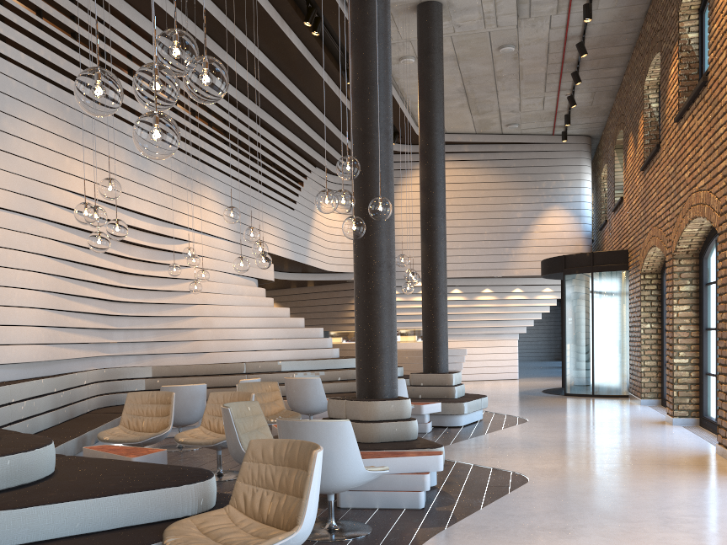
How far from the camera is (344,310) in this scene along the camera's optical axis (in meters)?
20.2

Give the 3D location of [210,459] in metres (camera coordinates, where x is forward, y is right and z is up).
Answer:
(7.65, -1.62, -1.97)

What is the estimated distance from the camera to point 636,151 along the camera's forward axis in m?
13.2

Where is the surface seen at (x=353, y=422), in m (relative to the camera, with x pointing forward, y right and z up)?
(6.26, -0.09, -1.28)

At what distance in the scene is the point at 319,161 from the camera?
56.5 feet

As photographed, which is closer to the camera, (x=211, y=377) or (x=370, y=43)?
(x=370, y=43)

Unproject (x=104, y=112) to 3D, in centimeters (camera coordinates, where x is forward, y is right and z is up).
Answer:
(271, -92, 56)

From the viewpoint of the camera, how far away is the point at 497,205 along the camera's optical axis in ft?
62.4

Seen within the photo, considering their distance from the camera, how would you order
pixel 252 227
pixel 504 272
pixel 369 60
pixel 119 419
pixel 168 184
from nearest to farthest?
pixel 369 60 → pixel 252 227 → pixel 119 419 → pixel 168 184 → pixel 504 272

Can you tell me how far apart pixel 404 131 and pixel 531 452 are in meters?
11.3

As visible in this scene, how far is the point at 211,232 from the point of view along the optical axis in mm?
11521

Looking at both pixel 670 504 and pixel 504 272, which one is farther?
pixel 504 272

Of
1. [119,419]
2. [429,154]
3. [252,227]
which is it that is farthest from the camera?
[429,154]

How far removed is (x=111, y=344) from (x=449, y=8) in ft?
22.5

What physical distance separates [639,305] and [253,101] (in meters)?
7.51

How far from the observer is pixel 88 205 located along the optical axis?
18.1 feet

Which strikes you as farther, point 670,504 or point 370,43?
point 370,43

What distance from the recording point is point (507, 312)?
65.8 ft

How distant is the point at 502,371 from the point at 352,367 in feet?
29.1

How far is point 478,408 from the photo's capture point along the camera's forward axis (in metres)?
10.4

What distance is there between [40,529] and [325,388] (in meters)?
8.46

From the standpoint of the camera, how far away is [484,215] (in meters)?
19.0

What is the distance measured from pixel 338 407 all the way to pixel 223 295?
5.55m
